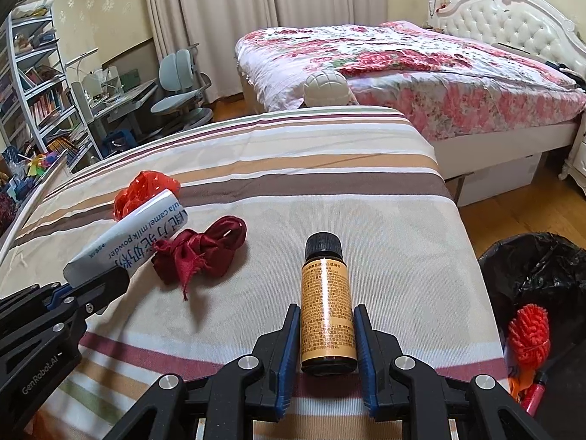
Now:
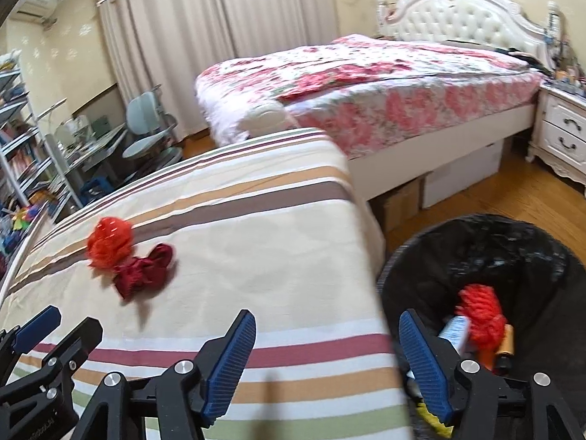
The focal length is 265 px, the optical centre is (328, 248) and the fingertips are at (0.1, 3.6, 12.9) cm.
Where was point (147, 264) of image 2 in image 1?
[210, 243]
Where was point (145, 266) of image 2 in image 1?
[206, 246]
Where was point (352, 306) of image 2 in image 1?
[480, 326]
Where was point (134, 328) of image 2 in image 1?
[184, 326]
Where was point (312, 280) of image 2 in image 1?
[437, 292]
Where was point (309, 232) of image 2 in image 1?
[424, 231]
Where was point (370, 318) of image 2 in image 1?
[495, 341]
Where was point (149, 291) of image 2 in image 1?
[207, 278]
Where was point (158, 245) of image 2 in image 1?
[225, 218]
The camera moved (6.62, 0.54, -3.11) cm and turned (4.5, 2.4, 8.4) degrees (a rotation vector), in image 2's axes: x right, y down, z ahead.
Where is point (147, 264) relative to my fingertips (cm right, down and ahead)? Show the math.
Match in image 1: (210, 243)
Lens distortion: too large to triangulate
Depth ~ 16.8 cm
Right of the camera ~ -13.9 cm
Down from the camera ~ 1.2 cm
From the fingertips = (right, down, depth) - fingertips = (-13.9, 1.2, 16.8) - (0.1, 3.6, 12.9) = (-14.0, -2.4, 3.9) cm
Between the fingers? no
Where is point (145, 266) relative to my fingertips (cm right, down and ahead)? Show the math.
Match in image 1: (206, 246)
Lens distortion: too large to triangulate
Depth ~ 16.7 cm
Right of the camera ~ -14.0 cm
Down from the camera ~ 1.4 cm
From the fingertips = (right, down, depth) - fingertips = (-14.0, 1.4, 16.7) - (0.1, 3.6, 12.9) = (-14.1, -2.2, 3.8) cm
Between the fingers? no
